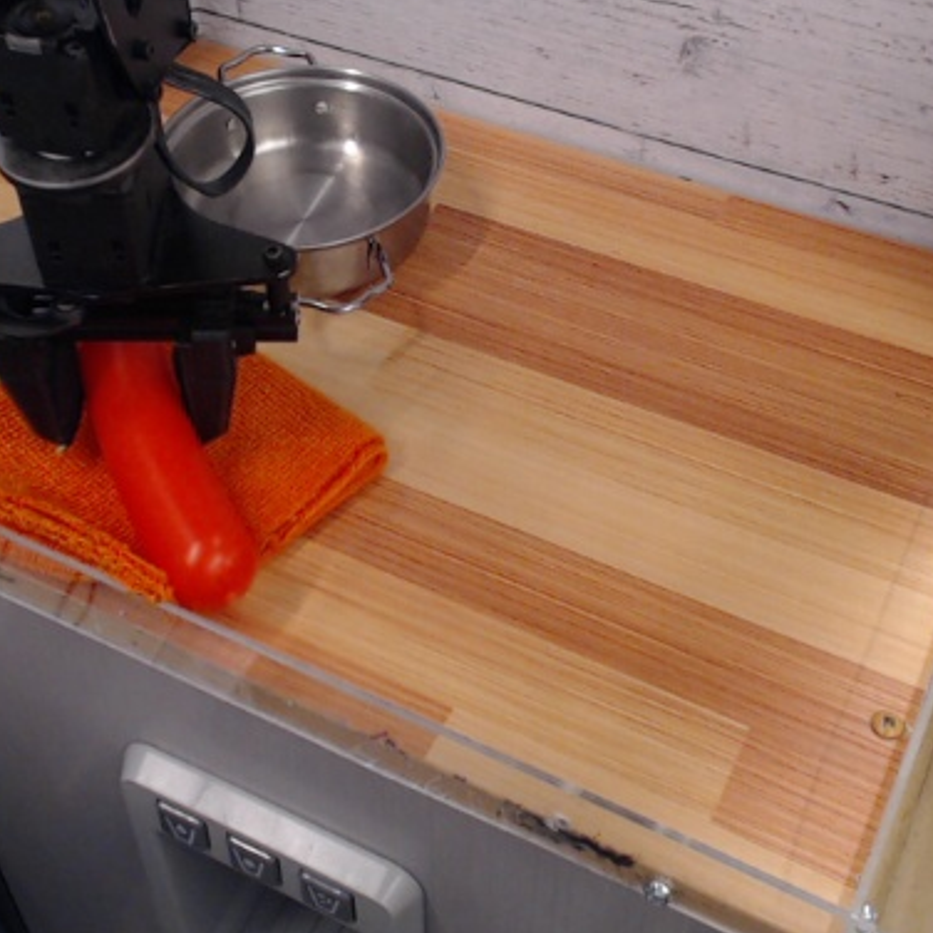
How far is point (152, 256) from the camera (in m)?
0.399
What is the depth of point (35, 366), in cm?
41.6
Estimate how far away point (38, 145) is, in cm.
36.2
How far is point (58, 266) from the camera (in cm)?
39.0
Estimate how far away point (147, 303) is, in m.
0.417
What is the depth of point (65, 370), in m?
0.448
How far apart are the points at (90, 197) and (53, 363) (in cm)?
7.8
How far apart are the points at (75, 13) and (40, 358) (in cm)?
11.3
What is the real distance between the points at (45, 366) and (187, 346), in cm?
4.7
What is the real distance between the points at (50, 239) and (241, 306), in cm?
5.8
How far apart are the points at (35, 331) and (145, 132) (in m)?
0.078
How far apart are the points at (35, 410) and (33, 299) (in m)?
0.033
